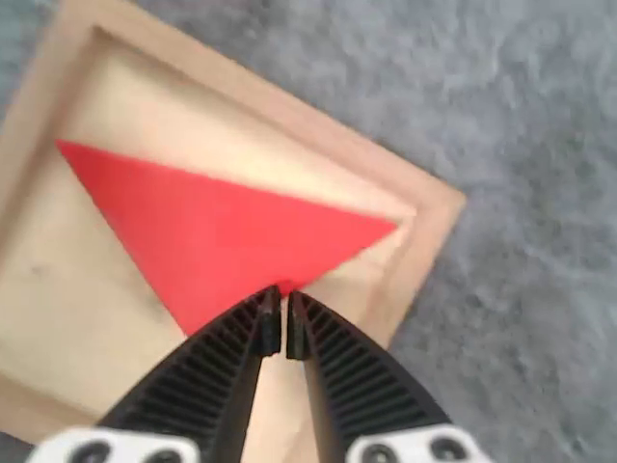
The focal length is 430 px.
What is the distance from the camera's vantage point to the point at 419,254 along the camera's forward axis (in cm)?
12.9

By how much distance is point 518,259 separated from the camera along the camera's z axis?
0.14 metres

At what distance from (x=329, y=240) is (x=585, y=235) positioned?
0.09 metres

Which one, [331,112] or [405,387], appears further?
[331,112]

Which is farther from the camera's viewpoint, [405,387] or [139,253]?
[139,253]

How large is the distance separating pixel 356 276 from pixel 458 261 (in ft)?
0.11

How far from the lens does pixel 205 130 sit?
127 mm

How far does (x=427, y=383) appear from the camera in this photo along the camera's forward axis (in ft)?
0.47

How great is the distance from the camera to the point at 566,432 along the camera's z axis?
0.488 ft

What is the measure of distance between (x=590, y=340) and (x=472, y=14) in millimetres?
112

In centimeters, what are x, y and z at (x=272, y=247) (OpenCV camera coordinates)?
(-1.3, 0.4, 12.4)

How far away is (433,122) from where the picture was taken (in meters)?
0.14

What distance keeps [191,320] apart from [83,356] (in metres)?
0.04

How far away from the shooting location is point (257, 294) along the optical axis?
0.374ft

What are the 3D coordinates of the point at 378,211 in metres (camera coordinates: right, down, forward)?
(0.018, -0.006, 0.132)

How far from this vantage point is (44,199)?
0.413 feet

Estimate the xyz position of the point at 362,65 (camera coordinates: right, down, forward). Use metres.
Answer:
(0.013, -0.050, 0.132)

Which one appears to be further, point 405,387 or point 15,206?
point 15,206

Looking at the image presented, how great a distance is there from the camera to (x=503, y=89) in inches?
5.35

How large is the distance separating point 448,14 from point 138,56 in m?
0.09

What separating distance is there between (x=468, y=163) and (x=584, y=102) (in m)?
0.04
